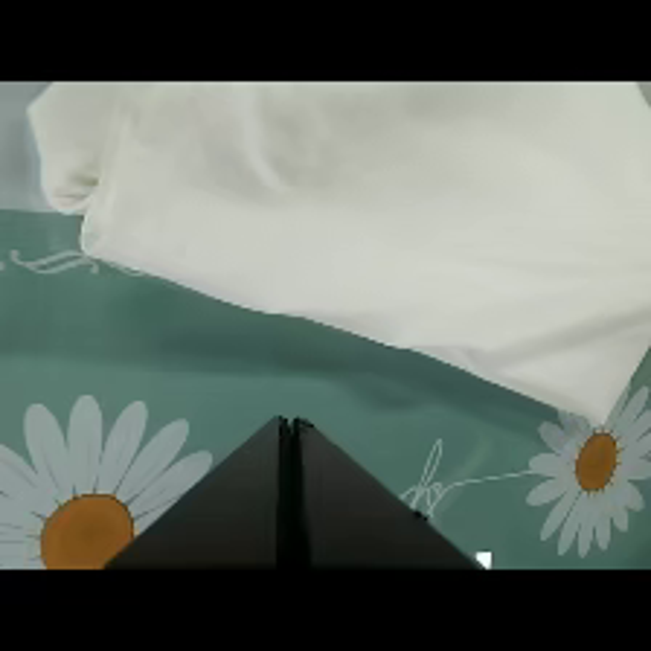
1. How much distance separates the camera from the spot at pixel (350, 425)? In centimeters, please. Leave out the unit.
34.2
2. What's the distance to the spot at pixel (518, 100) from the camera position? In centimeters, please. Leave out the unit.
36.9
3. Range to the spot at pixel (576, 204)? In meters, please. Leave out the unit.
0.398
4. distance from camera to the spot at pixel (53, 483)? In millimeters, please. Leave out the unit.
276
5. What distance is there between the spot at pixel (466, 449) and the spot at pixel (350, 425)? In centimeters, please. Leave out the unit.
7.9
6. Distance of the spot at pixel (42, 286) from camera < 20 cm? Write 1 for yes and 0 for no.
0
